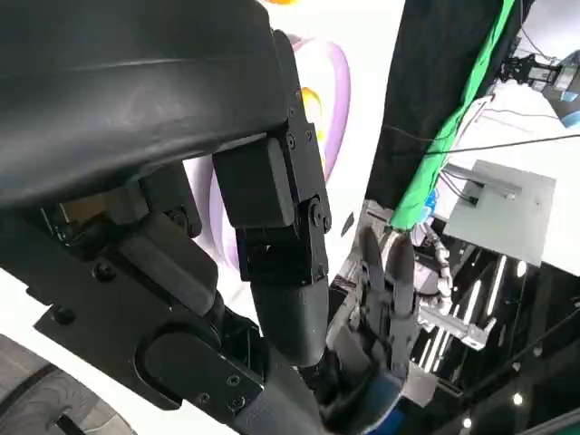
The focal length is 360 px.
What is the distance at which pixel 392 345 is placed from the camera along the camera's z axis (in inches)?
10.40

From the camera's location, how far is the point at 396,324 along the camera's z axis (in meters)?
0.266

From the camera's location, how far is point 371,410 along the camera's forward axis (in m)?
0.262

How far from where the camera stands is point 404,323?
0.266 metres
